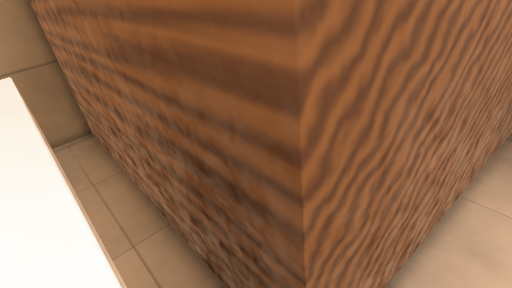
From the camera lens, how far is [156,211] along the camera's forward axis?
32.31 inches

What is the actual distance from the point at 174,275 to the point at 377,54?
0.603 meters

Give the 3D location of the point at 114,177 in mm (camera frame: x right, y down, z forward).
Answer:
(-450, 107, 970)

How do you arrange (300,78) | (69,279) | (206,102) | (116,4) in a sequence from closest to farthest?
(69,279) < (300,78) < (206,102) < (116,4)

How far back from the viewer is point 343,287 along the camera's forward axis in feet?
1.352

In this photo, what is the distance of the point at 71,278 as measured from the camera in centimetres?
9.8

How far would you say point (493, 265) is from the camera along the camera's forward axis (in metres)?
0.594

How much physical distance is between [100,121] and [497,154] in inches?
45.82

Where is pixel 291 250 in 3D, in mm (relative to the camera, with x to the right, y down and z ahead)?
(37, 110, 313)

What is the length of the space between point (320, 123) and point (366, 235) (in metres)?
0.233

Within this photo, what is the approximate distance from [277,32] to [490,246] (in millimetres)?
700

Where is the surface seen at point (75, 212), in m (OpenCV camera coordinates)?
(-0.073, 0.028, 0.124)

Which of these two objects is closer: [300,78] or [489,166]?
[300,78]

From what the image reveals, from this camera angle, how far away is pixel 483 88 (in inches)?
20.35

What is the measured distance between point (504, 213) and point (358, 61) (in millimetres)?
703

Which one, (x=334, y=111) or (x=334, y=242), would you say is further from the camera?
(x=334, y=242)

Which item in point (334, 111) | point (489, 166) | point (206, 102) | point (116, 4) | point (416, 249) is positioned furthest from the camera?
point (489, 166)

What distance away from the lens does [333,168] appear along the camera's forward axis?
27.2cm

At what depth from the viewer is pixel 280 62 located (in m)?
0.203

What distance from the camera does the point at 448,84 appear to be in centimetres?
39.2

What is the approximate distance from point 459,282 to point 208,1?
0.655 meters

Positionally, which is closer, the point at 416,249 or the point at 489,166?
the point at 416,249

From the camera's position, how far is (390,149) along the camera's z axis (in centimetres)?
34.3
